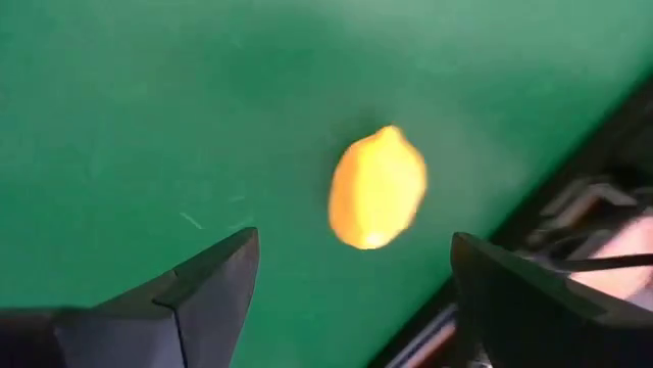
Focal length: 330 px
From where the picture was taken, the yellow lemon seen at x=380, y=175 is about 17.6 centimeters away.
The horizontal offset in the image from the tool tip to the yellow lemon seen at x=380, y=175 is 1.7 centimeters right.
